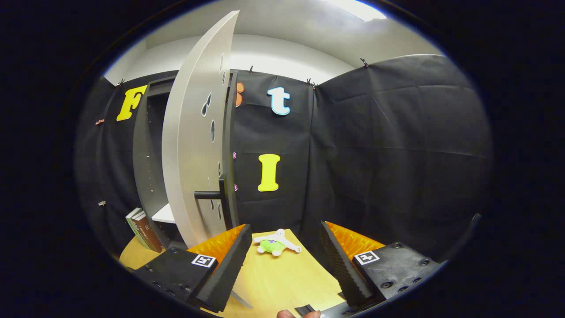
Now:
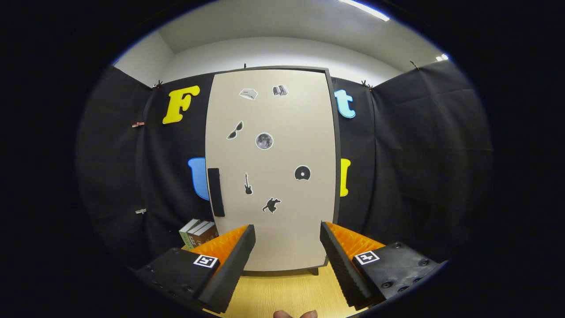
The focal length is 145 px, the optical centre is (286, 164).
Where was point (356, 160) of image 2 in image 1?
[287, 156]
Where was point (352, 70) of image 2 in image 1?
[300, 68]
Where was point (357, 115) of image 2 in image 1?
[292, 113]
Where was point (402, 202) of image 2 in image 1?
[334, 199]
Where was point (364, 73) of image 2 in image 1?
[313, 71]
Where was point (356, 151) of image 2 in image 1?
[288, 147]
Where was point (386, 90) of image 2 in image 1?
[328, 88]
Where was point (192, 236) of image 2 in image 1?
[134, 221]
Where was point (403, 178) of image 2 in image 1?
[334, 175]
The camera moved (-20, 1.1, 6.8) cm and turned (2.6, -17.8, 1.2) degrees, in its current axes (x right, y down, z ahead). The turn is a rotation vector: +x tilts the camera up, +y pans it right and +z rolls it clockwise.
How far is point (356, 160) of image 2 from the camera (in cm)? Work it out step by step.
Same point in image 1: (287, 156)
Lens distortion: too large to triangulate
Depth ≈ 107.6 cm
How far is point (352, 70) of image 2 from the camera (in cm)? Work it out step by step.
Same point in image 1: (300, 68)
Lens distortion: too large to triangulate
Depth ≈ 105.6 cm
